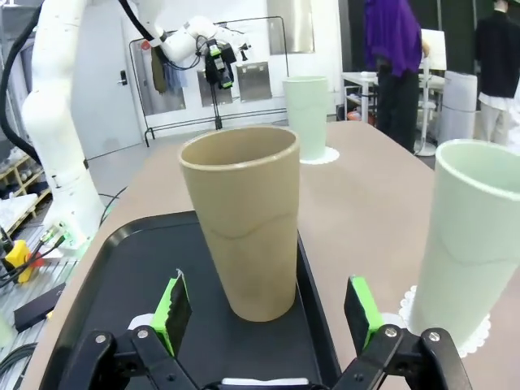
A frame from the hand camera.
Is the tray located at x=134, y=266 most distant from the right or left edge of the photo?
Right
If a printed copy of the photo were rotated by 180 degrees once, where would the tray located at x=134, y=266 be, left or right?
Right
